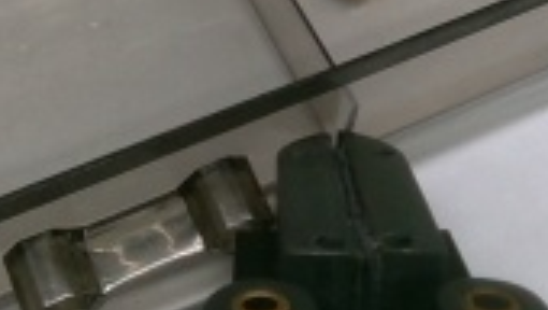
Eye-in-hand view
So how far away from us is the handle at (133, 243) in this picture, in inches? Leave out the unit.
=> 3
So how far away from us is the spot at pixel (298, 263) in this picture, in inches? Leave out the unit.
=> 3
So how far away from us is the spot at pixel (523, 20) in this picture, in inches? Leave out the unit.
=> 4
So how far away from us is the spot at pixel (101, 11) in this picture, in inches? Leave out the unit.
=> 5
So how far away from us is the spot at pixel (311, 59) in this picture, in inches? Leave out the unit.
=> 4
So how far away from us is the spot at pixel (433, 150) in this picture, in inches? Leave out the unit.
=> 5
